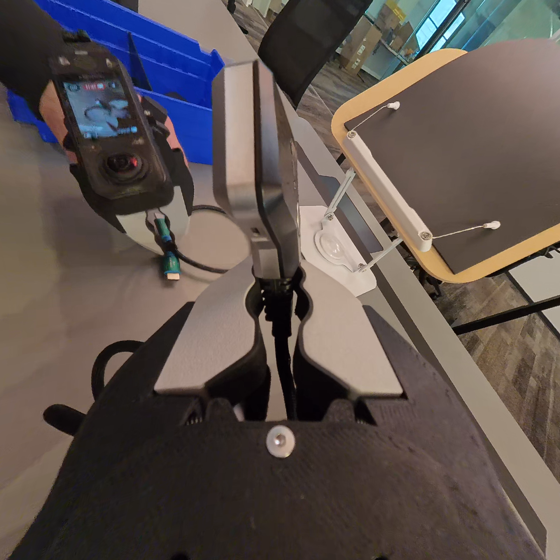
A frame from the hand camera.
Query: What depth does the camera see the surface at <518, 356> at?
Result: Somewhere near 236.7 cm.
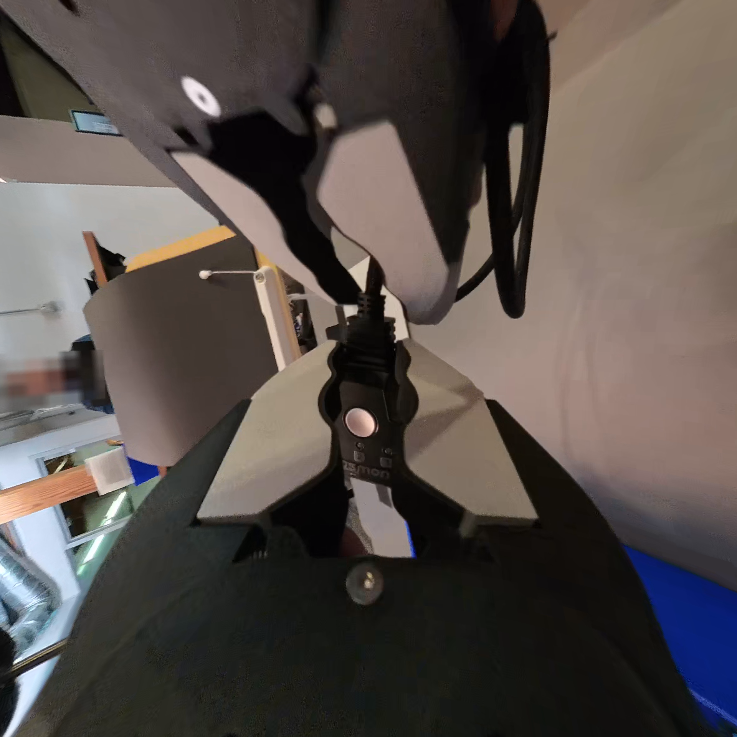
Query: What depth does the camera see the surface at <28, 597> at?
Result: Somewhere near 257.0 cm.
